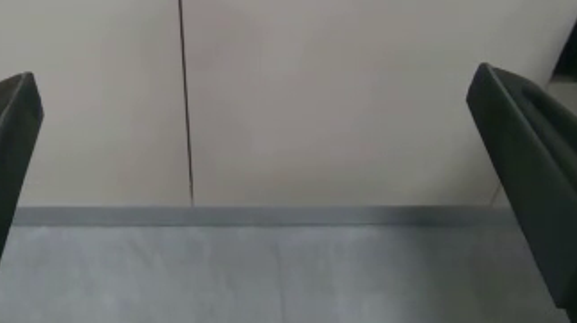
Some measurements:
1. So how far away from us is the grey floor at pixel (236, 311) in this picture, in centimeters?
I'd estimate 78.6 centimeters.
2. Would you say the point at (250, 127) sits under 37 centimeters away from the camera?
no
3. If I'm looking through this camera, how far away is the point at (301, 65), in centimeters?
The point at (301, 65) sits about 61.6 centimeters away.
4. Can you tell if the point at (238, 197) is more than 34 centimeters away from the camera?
yes
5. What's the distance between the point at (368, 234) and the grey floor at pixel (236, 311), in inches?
Around 9.2 inches, point to point.
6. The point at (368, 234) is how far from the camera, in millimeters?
That's 885 millimeters.
